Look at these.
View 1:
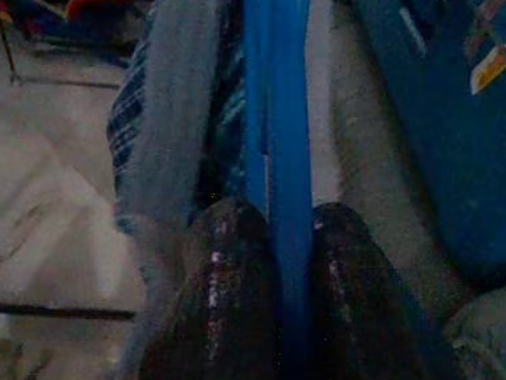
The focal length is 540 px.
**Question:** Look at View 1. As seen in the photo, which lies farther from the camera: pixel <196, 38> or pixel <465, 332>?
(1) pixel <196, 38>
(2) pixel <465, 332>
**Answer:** (2) pixel <465, 332>

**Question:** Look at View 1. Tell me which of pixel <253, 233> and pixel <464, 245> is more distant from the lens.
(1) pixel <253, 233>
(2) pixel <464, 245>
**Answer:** (2) pixel <464, 245>

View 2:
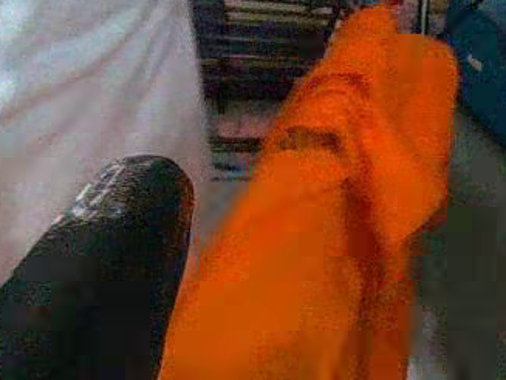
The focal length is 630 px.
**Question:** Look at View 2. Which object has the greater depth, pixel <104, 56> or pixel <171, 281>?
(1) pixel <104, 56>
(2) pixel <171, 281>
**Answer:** (1) pixel <104, 56>

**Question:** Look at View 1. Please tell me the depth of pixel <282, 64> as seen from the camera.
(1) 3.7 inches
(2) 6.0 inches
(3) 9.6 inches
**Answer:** (1) 3.7 inches

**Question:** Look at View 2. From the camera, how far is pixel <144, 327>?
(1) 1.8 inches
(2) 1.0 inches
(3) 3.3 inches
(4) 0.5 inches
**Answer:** (3) 3.3 inches

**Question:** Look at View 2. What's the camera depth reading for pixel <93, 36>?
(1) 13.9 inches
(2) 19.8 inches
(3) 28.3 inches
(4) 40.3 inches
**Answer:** (1) 13.9 inches

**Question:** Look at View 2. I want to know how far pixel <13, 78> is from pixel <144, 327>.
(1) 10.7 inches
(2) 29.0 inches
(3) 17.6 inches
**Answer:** (1) 10.7 inches

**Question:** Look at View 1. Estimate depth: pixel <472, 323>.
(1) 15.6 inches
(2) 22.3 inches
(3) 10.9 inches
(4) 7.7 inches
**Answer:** (1) 15.6 inches

